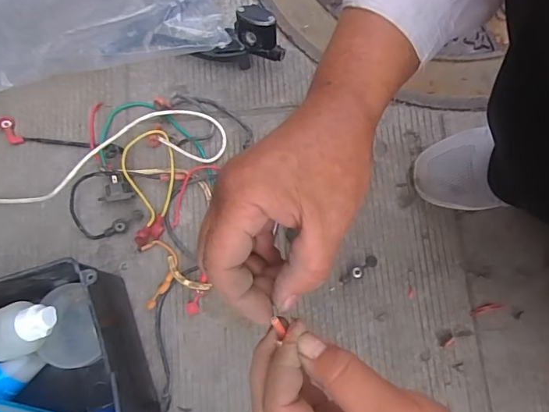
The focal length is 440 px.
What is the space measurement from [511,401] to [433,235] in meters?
0.198

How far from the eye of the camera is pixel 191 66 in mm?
583

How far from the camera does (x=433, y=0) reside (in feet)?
0.803

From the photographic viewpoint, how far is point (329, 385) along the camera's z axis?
208mm

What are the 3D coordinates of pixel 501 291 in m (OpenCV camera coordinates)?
(0.262, 0.099, 0.505)

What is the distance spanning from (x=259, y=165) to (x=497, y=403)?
1.419 ft

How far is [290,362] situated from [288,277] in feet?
0.138

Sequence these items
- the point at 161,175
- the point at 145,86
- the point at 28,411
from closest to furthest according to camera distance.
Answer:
the point at 28,411 → the point at 161,175 → the point at 145,86

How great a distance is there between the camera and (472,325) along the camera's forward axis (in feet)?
1.623

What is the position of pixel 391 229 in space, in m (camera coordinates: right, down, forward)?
(0.141, 0.028, 0.526)

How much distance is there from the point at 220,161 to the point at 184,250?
0.119m

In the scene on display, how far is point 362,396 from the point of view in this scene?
0.656 feet

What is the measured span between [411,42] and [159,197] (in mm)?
373

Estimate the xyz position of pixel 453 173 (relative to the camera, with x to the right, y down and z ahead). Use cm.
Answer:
(20.4, -3.7, 50.1)

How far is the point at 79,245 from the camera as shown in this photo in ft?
1.719

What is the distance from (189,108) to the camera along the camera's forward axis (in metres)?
0.558

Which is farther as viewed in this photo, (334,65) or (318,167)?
(334,65)

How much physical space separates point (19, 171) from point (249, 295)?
0.460 m

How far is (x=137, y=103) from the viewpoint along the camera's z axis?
0.574m

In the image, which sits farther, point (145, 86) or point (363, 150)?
point (145, 86)

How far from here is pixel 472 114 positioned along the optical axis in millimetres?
566

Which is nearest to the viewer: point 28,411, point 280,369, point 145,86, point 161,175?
point 280,369

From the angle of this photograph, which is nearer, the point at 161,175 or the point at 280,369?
the point at 280,369
